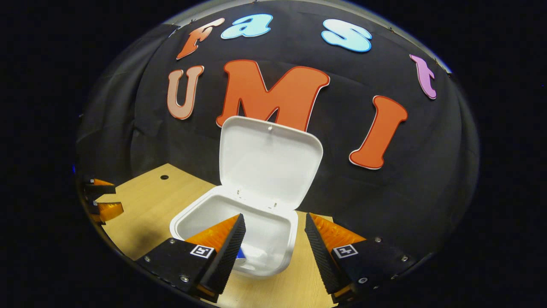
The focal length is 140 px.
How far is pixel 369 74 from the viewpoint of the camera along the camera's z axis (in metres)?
0.26

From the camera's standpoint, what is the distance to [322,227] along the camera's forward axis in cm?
10.3

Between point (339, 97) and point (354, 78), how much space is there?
9.1cm

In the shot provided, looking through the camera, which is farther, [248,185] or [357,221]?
[357,221]

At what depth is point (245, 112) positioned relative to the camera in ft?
1.29

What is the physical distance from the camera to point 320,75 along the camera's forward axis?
299mm

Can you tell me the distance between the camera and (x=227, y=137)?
0.775 feet

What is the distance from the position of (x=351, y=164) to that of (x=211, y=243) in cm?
45.2

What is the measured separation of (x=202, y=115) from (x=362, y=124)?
0.56 meters

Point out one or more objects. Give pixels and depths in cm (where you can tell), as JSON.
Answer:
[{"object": "pop can", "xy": [240, 253]}, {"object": "white plastic desktop garbage bin", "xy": [290, 239], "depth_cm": 19.0}]

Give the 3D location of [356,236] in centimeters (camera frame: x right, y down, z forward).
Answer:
(6.6, 7.3, 7.8)

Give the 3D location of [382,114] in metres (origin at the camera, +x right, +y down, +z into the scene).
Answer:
(0.328, -0.147, 0.300)

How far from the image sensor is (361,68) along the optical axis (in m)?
0.26

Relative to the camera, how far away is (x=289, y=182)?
0.24m

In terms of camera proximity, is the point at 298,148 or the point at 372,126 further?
the point at 372,126

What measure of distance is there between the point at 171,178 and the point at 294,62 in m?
0.83

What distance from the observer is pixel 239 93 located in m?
0.37

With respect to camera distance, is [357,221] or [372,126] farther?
[357,221]
